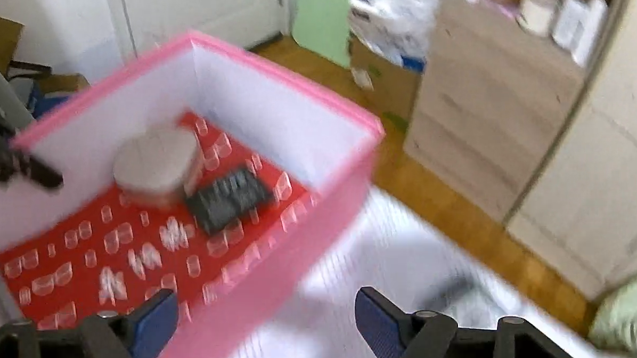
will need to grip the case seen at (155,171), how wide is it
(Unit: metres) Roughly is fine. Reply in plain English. To grasp the case seen at (155,171), the gripper must open about 0.08 metres.
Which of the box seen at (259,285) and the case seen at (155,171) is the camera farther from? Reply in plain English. Of the box seen at (259,285) and the case seen at (155,171), the one farther from the camera is the case.
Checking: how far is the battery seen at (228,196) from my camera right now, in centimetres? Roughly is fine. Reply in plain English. The battery seen at (228,196) has a depth from the camera of 33 centimetres.
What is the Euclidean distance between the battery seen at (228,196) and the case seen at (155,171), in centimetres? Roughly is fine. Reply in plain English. From the battery seen at (228,196) to the case seen at (155,171) it is 7 centimetres.
